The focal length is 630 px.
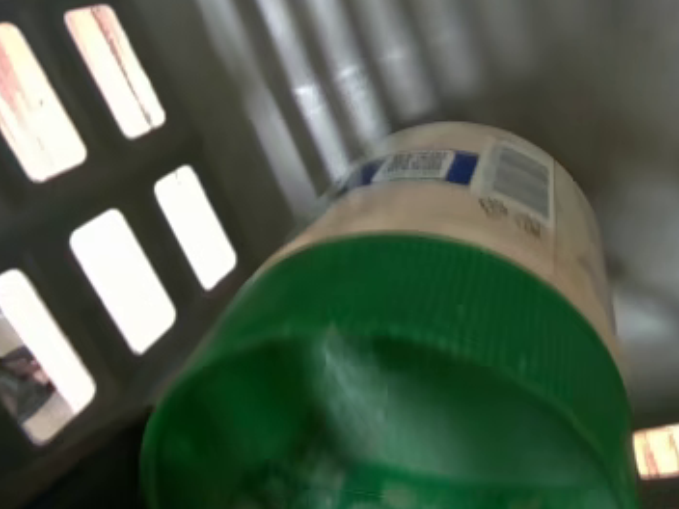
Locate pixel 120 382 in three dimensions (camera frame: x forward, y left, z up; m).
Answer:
(0.118, 0.037, -0.022)

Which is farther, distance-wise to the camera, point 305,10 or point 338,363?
point 305,10

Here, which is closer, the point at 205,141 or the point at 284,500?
the point at 284,500

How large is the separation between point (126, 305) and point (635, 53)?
0.111 metres

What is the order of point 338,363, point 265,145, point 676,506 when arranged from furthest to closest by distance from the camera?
1. point 265,145
2. point 676,506
3. point 338,363

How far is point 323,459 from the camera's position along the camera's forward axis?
82 mm

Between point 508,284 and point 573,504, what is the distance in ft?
0.089

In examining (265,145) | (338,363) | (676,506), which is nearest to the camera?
(338,363)

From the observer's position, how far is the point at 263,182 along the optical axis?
15.3cm

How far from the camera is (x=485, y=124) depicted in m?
0.136

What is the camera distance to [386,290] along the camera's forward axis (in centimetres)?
7.3

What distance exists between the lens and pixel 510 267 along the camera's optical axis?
0.080 m

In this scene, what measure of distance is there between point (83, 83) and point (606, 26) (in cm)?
10.1

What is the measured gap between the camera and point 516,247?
0.085 m

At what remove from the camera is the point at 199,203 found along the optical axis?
0.141 metres

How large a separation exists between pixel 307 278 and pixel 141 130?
0.069 meters

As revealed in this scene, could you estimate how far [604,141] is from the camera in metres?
0.129

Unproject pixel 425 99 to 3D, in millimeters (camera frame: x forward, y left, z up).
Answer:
(138, -19, 35)

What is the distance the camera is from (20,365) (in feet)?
0.341

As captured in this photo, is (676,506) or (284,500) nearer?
(284,500)

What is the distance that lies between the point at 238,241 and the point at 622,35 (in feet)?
0.313

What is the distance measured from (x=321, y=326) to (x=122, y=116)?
0.256 feet

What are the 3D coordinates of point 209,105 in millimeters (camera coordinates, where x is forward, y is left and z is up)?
(145, 28, 33)
